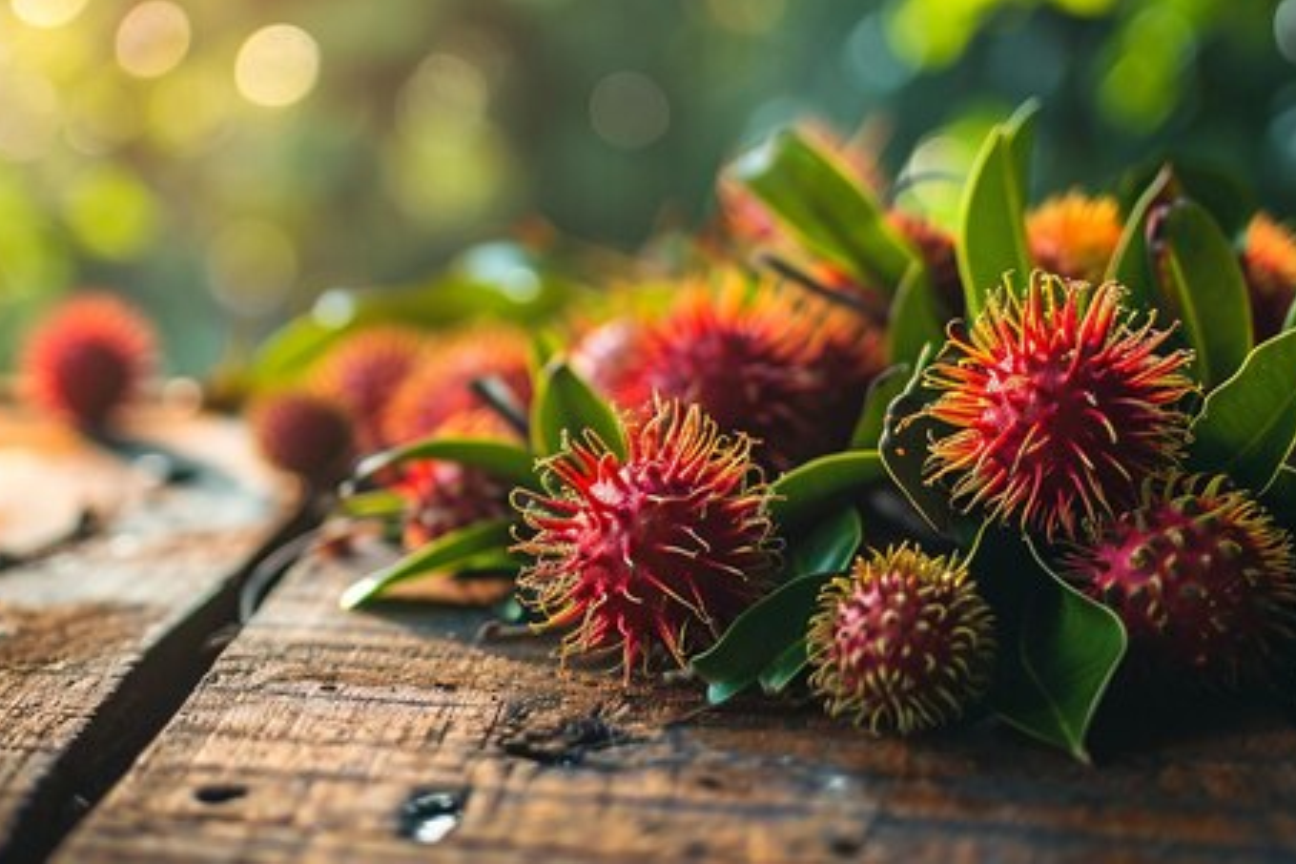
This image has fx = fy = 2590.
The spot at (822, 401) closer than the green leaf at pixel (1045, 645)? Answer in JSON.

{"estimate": false}

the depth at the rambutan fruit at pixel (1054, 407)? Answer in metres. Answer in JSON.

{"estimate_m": 0.522}

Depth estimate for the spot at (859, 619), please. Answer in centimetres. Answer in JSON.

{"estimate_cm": 51.8}

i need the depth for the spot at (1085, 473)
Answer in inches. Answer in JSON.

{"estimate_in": 20.7}

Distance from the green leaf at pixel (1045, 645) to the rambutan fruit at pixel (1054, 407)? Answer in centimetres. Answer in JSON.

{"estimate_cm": 4.8}

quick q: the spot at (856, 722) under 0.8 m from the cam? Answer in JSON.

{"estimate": true}

